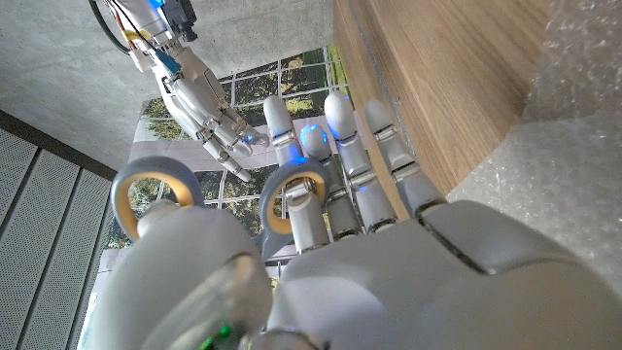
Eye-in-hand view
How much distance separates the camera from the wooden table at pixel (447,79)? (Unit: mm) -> I'd estimate 254 millimeters.
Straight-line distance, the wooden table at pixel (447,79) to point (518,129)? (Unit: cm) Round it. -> I'd say 11 centimeters.
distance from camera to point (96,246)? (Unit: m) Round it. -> 1.25 meters from the camera.
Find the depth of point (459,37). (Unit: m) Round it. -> Maybe 0.23 meters.
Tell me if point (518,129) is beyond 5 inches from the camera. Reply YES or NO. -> YES.
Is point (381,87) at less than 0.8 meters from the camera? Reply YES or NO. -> YES.
